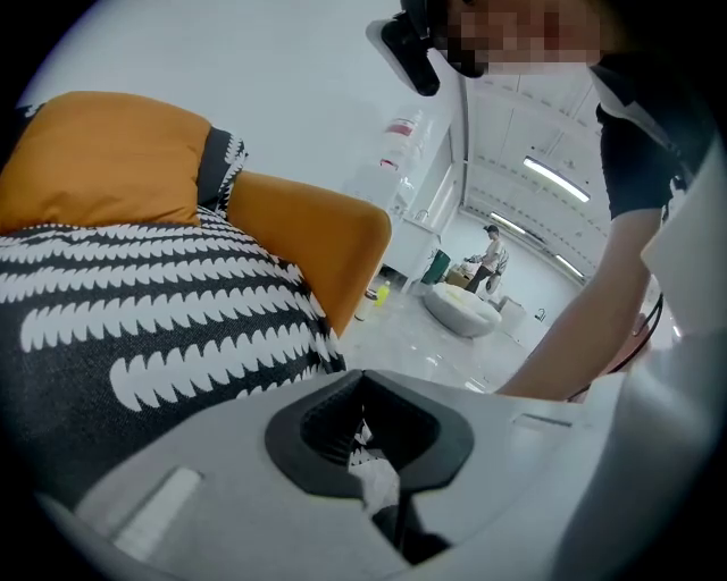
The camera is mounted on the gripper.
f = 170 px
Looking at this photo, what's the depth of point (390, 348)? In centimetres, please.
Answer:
92.5 cm
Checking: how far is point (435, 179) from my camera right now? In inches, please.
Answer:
91.7 in
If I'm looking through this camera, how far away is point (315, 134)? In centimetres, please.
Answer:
60.9 cm
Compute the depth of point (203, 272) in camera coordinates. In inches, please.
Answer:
6.3 in
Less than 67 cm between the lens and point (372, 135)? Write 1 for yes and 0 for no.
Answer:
0
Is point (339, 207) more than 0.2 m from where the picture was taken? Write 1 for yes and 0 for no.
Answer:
1
